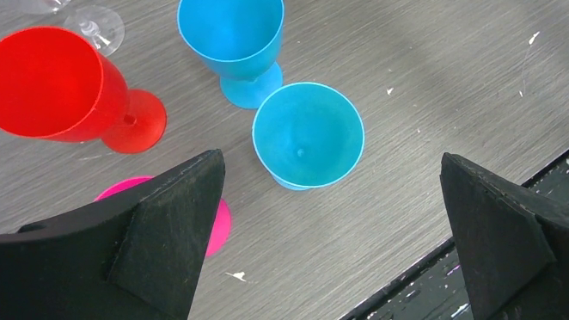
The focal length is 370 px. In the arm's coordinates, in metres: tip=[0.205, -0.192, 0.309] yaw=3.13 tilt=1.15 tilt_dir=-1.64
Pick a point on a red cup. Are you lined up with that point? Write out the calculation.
Red cup: pixel (52, 94)
Going straight down, the gripper lands at: (297, 199)
Gap right in the picture ≈ -0.219 m
Gap up in the picture ≈ 0.080 m
Picture right, in the arm's axes = (cos(yaw), sin(yaw)) = (cos(3.13), sin(3.13)) = (-1.000, 0.012)
Picture up, in the arm's axes = (-sin(yaw), cos(yaw)) = (-0.012, -1.000)
Move = gap right × picture right + gap up × picture up = -0.219 × (-1.000, 0.012) + 0.080 × (-0.012, -1.000) = (0.218, -0.083) m
New position = tip + move = (0.205, -0.192) + (0.218, -0.083) = (0.423, -0.275) m
Distance to move = √(0.218² + (-0.083)²) = 0.233 m
Lined up (within 0.02 m)? 0.233 ≥ 0.02, so no
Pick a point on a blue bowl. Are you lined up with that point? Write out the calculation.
Blue bowl: pixel (308, 134)
Going straight down, the gripper lands at: (297, 199)
Gap right in the picture ≈ 0.006 m
Gap up in the picture ≈ 0.058 m
Picture right, in the arm's axes = (cos(yaw), sin(yaw)) = (cos(3.13), sin(3.13)) = (-1.000, 0.012)
Picture up, in the arm's axes = (-sin(yaw), cos(yaw)) = (-0.012, -1.000)
Move = gap right × picture right + gap up × picture up = 0.006 × (-1.000, 0.012) + 0.058 × (-0.012, -1.000) = (-0.007, -0.058) m
New position = tip + move = (0.205, -0.192) + (-0.007, -0.058) = (0.198, -0.250) m
Distance to move = √((-0.007)² + (-0.058)²) = 0.058 m
Lined up (within 0.02 m)? 0.058 ≥ 0.02, so no
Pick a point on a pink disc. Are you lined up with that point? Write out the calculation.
Pink disc: pixel (224, 227)
Going straight down, the gripper lands at: (297, 199)
Gap right in the picture ≈ -0.078 m
Gap up in the picture ≈ -0.032 m
Picture right, in the arm's axes = (cos(yaw), sin(yaw)) = (cos(3.13), sin(3.13)) = (-1.000, 0.012)
Picture up, in the arm's axes = (-sin(yaw), cos(yaw)) = (-0.012, -1.000)
Move = gap right × picture right + gap up × picture up = -0.078 × (-1.000, 0.012) + (-0.032) × (-0.012, -1.000) = (0.078, 0.031) m
New position = tip + move = (0.205, -0.192) + (0.078, 0.031) = (0.283, -0.161) m
Distance to move = √(0.078² + 0.031²) = 0.084 m
Lined up (within 0.02 m)? 0.084 ≥ 0.02, so no
